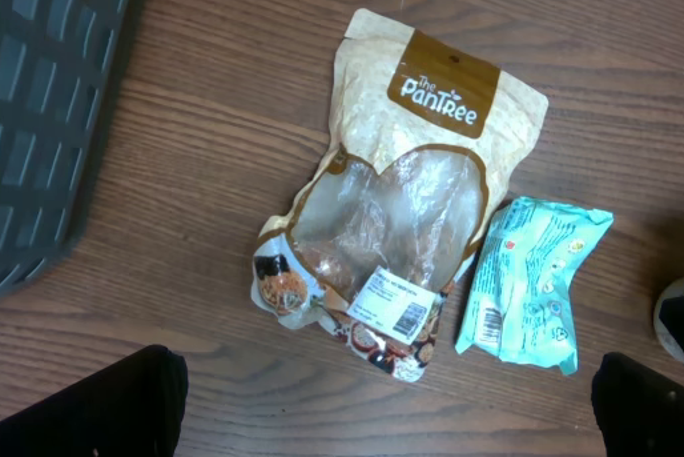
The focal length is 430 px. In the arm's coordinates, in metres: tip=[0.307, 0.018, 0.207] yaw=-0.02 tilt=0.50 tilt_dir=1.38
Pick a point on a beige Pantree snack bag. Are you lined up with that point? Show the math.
Beige Pantree snack bag: at (362, 257)
Where the gripper would land: (357, 281)
Offset right in the picture ≈ 0.003 m
Offset up in the picture ≈ 0.015 m
Picture right, in the arm's axes = (cos(yaw), sin(yaw)) = (cos(-0.02), sin(-0.02)) = (1.000, -0.020)
Picture up, in the arm's axes = (-sin(yaw), cos(yaw)) = (0.020, 1.000)
Move = offset right · picture right + offset up · picture up = 0.003 · (1.000, -0.020) + 0.015 · (0.020, 1.000) = (0.003, 0.015) m
Target = tip + move = (0.307, 0.018) + (0.003, 0.015) = (0.310, 0.033) m
Distance to move = √(0.003² + 0.015²) = 0.015 m
Lined up (within 0.02 m)? 0.015 < 0.02, so yes
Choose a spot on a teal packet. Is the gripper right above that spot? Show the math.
Teal packet: at (546, 235)
Where the gripper would land: (357, 281)
Offset right in the picture ≈ 0.123 m
Offset up in the picture ≈ 0.030 m
Picture right, in the arm's axes = (cos(yaw), sin(yaw)) = (cos(-0.02), sin(-0.02)) = (1.000, -0.020)
Picture up, in the arm's axes = (-sin(yaw), cos(yaw)) = (0.020, 1.000)
Move = offset right · picture right + offset up · picture up = 0.123 · (1.000, -0.020) + 0.030 · (0.020, 1.000) = (0.124, 0.028) m
Target = tip + move = (0.307, 0.018) + (0.124, 0.028) = (0.431, 0.046) m
Distance to move = √(0.124² + 0.028²) = 0.127 m
Lined up (within 0.02 m)? 0.127 ≥ 0.02, so no
